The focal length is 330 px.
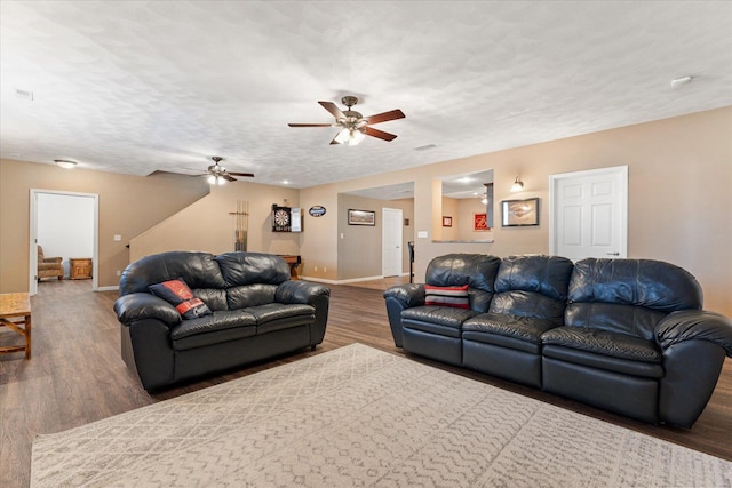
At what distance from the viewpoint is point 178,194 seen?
27.7 ft

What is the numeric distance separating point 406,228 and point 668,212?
7.21m

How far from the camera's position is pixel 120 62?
2.88 meters

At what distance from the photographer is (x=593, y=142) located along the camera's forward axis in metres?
4.77

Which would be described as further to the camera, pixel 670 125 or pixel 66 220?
pixel 66 220

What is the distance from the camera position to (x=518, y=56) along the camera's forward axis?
281cm

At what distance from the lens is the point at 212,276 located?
351 cm

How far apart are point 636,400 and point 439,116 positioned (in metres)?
3.38

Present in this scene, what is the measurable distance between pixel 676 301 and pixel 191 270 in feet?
13.7

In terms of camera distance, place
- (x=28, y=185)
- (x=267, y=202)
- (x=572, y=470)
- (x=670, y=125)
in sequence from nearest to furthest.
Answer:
1. (x=572, y=470)
2. (x=670, y=125)
3. (x=28, y=185)
4. (x=267, y=202)

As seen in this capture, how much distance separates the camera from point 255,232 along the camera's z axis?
9227 millimetres

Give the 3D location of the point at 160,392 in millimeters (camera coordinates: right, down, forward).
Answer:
(-1583, 1147, 2578)

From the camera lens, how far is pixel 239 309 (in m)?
3.46

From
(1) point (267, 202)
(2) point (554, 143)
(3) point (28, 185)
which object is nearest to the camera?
(2) point (554, 143)

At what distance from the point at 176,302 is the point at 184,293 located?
4.9 inches

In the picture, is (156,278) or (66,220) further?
(66,220)

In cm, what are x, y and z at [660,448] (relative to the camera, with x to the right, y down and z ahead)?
(164, 114, 186)

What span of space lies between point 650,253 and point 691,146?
1353mm

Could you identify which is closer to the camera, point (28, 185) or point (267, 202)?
point (28, 185)

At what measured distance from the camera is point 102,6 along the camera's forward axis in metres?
2.18

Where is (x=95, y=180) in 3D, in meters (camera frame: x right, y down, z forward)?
(-5.93, -1.40, 7.33)

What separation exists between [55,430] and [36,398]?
2.13 ft

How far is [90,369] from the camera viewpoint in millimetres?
2996
